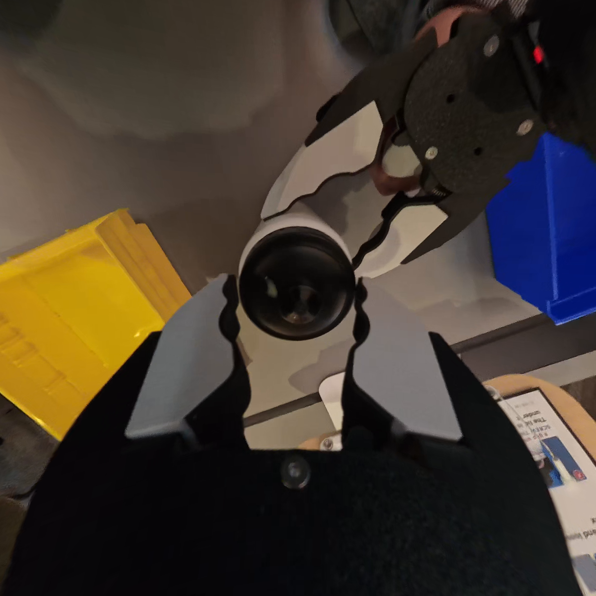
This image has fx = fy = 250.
Would point (319,251) be more than 28 cm from the camera in this shot? -> No.
So is the lid at (290,283) further from the camera than 8 cm, would you say? -> Yes.
At what distance from the camera does the bottle at (300,219) appear (cm)? Round it. Number only. -> 15
Estimate the camera's range to point (441,153). Measure in cm. Round it. Number only. -> 13
please estimate depth for the blue bin at (548,241)
Measure in cm. Round it. Number only. -> 24
How far from the camera would you say point (358,320) is (cm)? Round it. Number only. -> 10
Depth reading at point (123,11) (cm)? Round it. Number only. -> 23
If I'm looking through this camera, how far away is point (559,425) (cm)? Round it. Number only. -> 25
